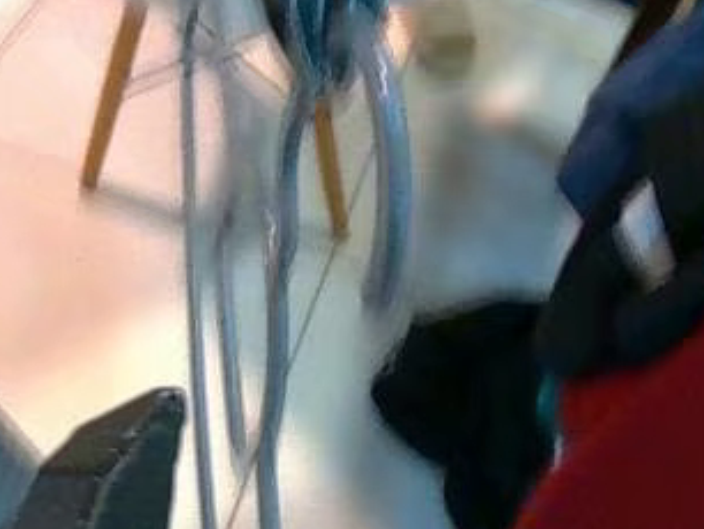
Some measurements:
Looking at this photo, what's the depth of the spot at pixel x=689, y=325? Answer in centimeters. Leave out the unit. Answer: 34.6
Compute the norm of the vector from the spot at pixel x=649, y=267 to the spot at pixel x=689, y=325. Answer in centimeters. Leave out the unit. Answer: 3.3
Checking: how far is the spot at pixel x=592, y=297 from the spot at pixel x=580, y=244? Answer in centimeters. Leave out the unit. Answer: 3.1
